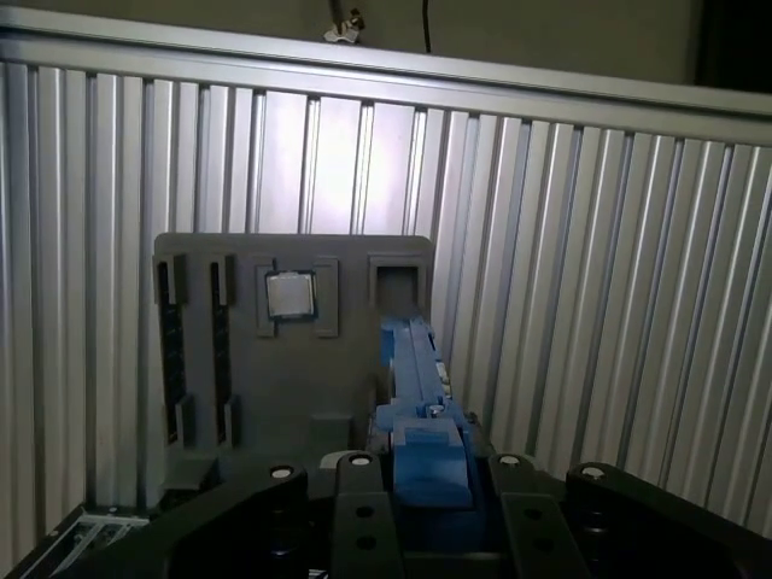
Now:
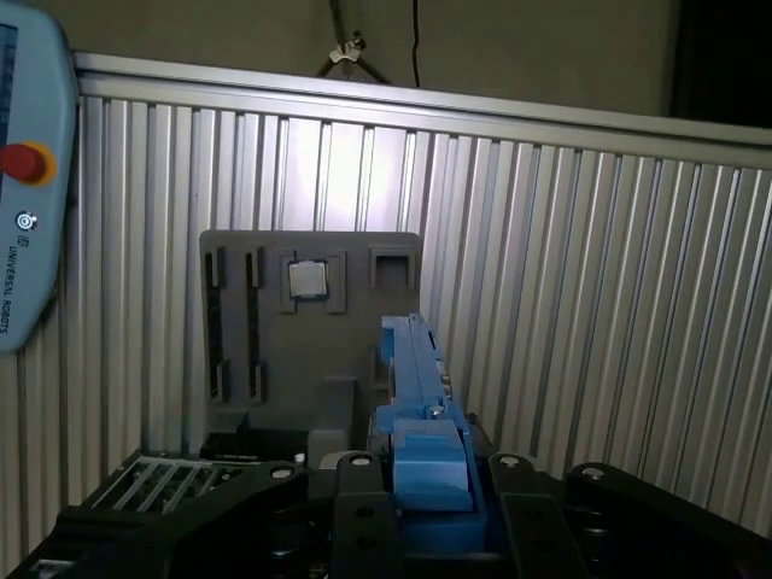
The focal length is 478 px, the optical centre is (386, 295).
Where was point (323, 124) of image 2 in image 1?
[310, 100]
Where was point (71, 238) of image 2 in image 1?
out of view
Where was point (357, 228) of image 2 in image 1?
[353, 231]
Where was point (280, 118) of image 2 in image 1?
[255, 92]
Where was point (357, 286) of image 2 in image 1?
[353, 304]
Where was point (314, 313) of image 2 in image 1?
[299, 337]
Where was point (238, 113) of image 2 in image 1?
[201, 86]
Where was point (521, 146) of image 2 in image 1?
[558, 128]
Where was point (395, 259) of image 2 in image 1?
[400, 271]
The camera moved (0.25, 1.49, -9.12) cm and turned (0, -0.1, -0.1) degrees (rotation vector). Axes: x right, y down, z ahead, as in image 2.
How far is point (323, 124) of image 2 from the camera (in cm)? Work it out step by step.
In image 1: (310, 100)
Lens distortion: small
Corrected for the turn = (310, 100) rotated by (0, 0.1, 0.1) degrees = (311, 100)
Disparity in y = 100 − 124 = -24 px
Pixels from centre = 100 − 295 = -195 px
Depth = (focal length × move down − pixels from centre × move ahead) ÷ disparity = (478 × 1.49 − (-195) × (-9.12)) ÷ (-24) = (712.22 − 1778.4) ÷ (-24) = -1066.18 ÷ (-24) = 44.4 cm
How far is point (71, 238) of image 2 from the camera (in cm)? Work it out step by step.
In image 1: out of view, so can't triangulate
Depth by eye ≈ 44.2 cm
